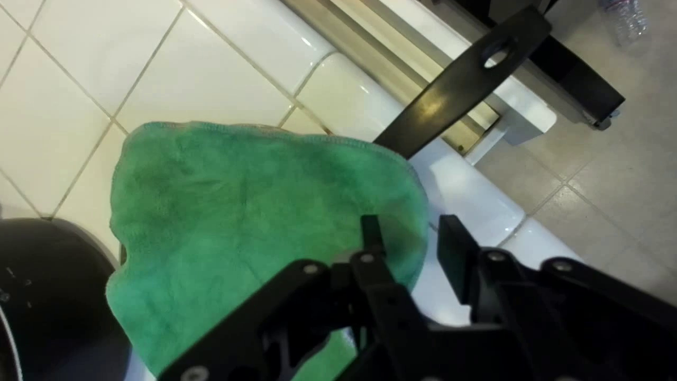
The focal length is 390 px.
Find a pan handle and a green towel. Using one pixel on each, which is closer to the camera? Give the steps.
Pan handle: at (466, 82), depth ≈ 18.1 cm
Green towel: at (240, 199), depth ≈ 20.3 cm
Compare the depths: 18.1 < 20.3
Closer to the camera: pan handle
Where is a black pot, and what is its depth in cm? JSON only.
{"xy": [64, 343], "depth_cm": 25.0}
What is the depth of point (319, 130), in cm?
25.6
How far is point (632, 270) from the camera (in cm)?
103.0
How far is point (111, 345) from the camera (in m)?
0.285
